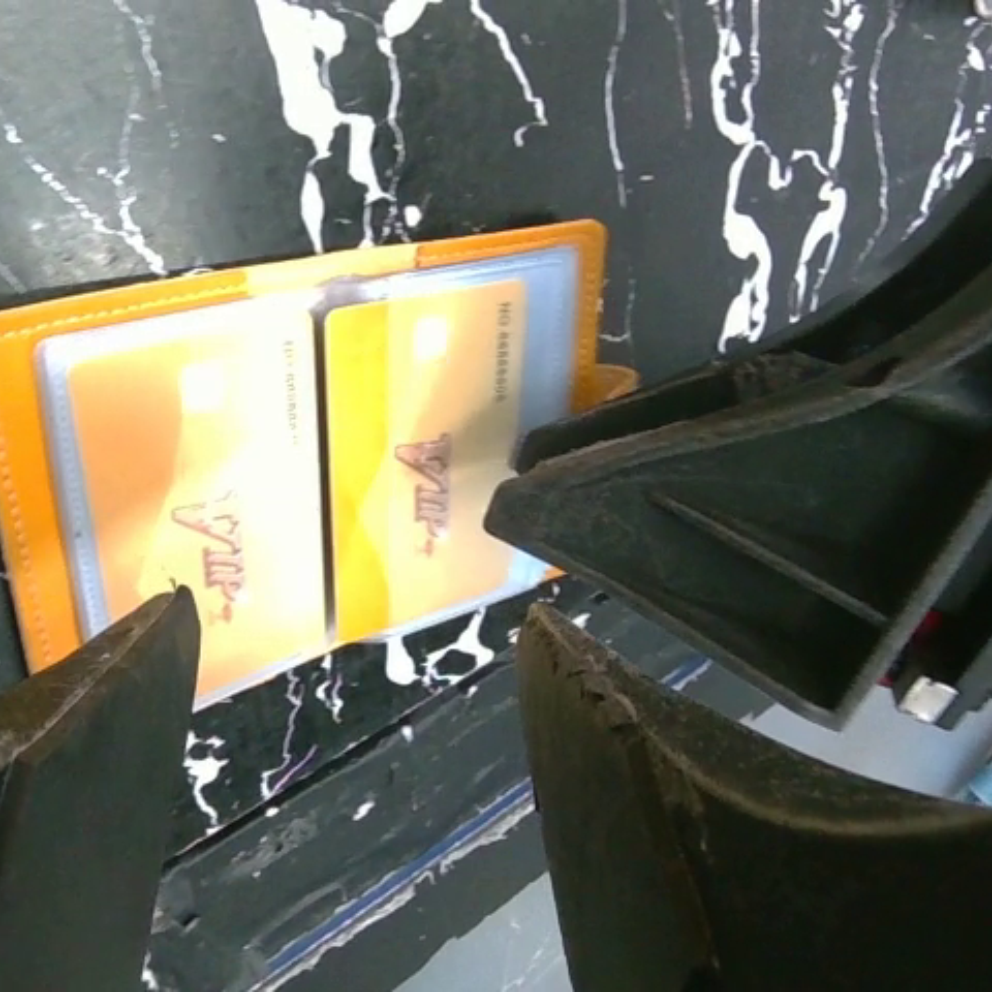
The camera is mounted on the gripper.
Query: Approach-axis distance from fingertips to the thin credit card at (176, 393), please. (Unit: m) Leave out the unit.
Result: 0.049
Query: For alignment with the thin credit card at (176, 393), is a rightward move of the end effector required? (Y/N)
Result: N
